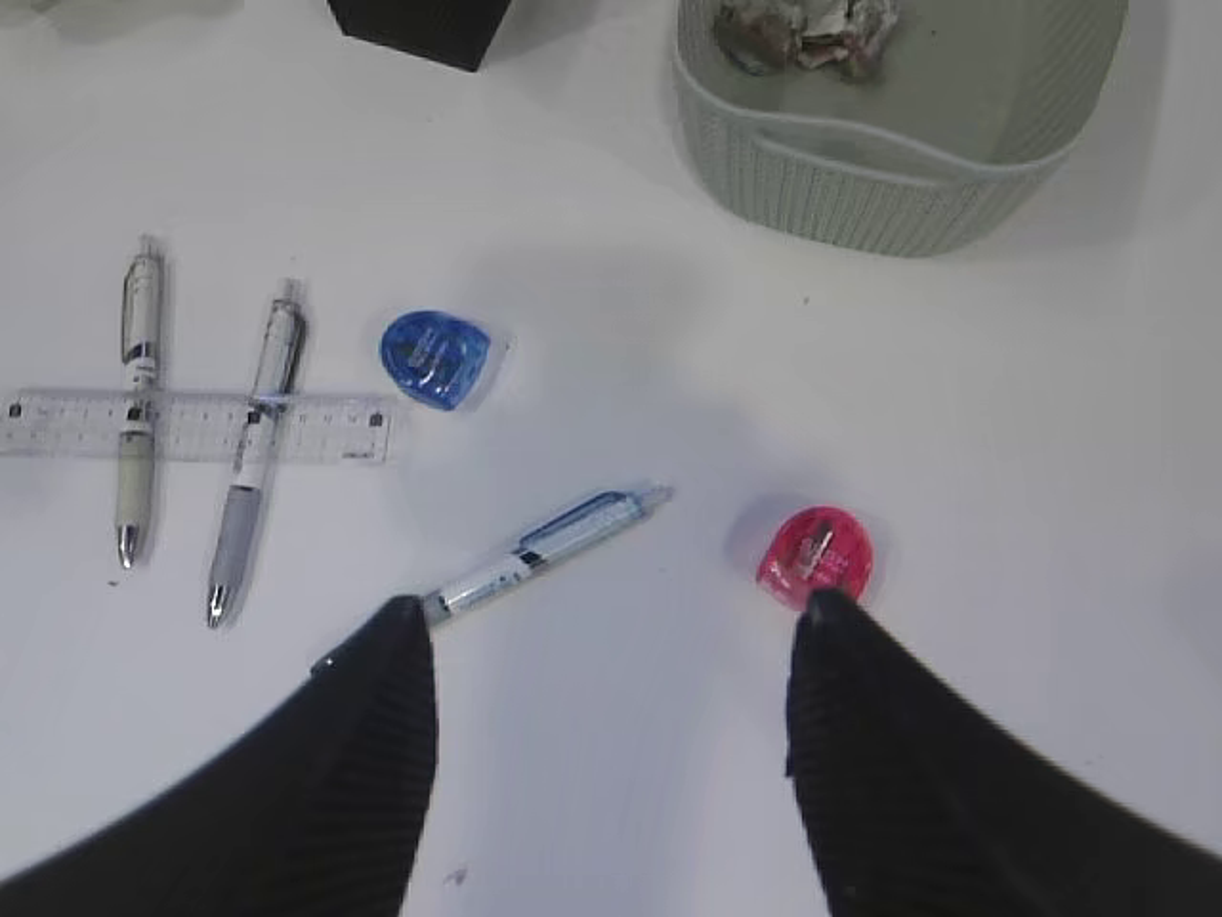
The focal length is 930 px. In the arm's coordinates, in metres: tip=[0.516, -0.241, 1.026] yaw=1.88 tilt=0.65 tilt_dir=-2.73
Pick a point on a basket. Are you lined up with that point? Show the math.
Basket: at (905, 163)
Spot straight below the gripper: (641, 631)
Offset right in the picture ≈ 0.093 m
Offset up in the picture ≈ 0.153 m
Picture right, in the arm's axes = (cos(yaw), sin(yaw)) = (cos(1.88), sin(1.88)) = (-0.304, 0.953)
Picture up, in the arm's axes = (-sin(yaw), cos(yaw)) = (-0.953, -0.304)
Move = offset right × picture right + offset up × picture up = 0.093 × (-0.304, 0.953) + 0.153 × (-0.953, -0.304) = (-0.174, 0.042) m
New position = tip + move = (0.516, -0.241) + (-0.174, 0.042) = (0.342, -0.199) m
Length of the move = √((-0.174)² + 0.042²) = 0.179 m
Lined up (within 0.02 m)? 0.179 ≥ 0.02, so no
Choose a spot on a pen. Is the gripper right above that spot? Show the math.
Pen: at (287, 325)
Spot straight below the gripper: (641, 631)
Offset right in the picture ≈ -0.147 m
Offset up in the picture ≈ 0.128 m
Picture right, in the arm's axes = (cos(yaw), sin(yaw)) = (cos(1.88), sin(1.88)) = (-0.304, 0.953)
Picture up, in the arm's axes = (-sin(yaw), cos(yaw)) = (-0.953, -0.304)
Move = offset right × picture right + offset up × picture up = -0.147 × (-0.304, 0.953) + 0.128 × (-0.953, -0.304) = (-0.077, -0.179) m
New position = tip + move = (0.516, -0.241) + (-0.077, -0.179) = (0.439, -0.420) m
Length of the move = √((-0.077)² + (-0.179)²) = 0.195 m
Lined up (within 0.02 m)? 0.195 ≥ 0.02, so no
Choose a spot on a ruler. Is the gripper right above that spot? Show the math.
Ruler: at (44, 421)
Spot straight below the gripper: (641, 631)
Offset right in the picture ≈ -0.247 m
Offset up in the picture ≈ 0.088 m
Picture right, in the arm's axes = (cos(yaw), sin(yaw)) = (cos(1.88), sin(1.88)) = (-0.304, 0.953)
Picture up, in the arm's axes = (-sin(yaw), cos(yaw)) = (-0.953, -0.304)
Move = offset right × picture right + offset up × picture up = -0.247 × (-0.304, 0.953) + 0.088 × (-0.953, -0.304) = (-0.009, -0.262) m
New position = tip + move = (0.516, -0.241) + (-0.009, -0.262) = (0.507, -0.503) m
Length of the move = √((-0.009)² + (-0.262)²) = 0.262 m
Lined up (within 0.02 m)? 0.262 ≥ 0.02, so no
